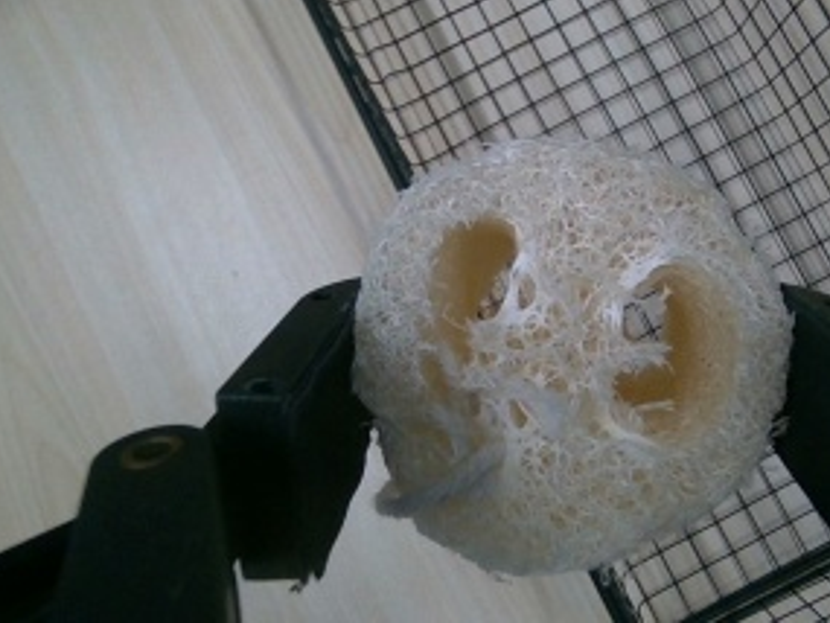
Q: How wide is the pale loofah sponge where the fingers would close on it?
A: about 57 mm
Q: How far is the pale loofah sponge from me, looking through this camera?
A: about 78 mm
